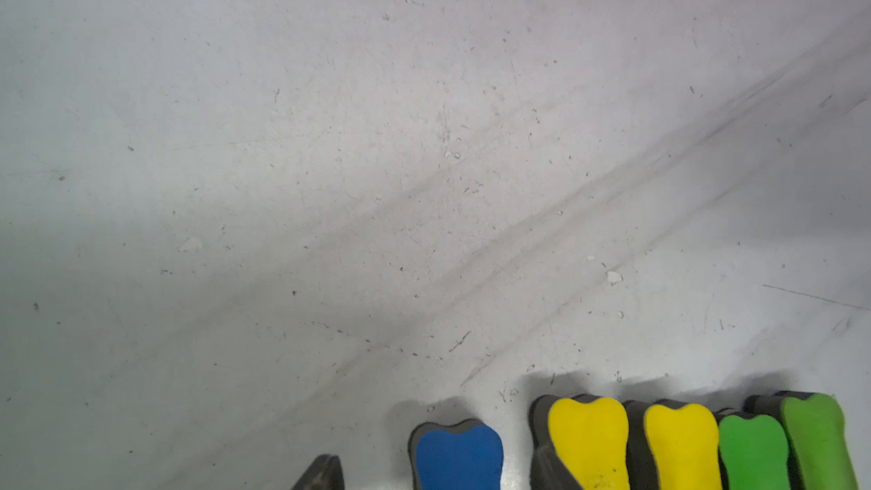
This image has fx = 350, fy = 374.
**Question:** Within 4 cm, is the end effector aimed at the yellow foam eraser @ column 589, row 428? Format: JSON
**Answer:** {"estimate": false}

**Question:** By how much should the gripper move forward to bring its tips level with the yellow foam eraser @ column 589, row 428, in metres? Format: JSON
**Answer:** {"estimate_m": 0.041}

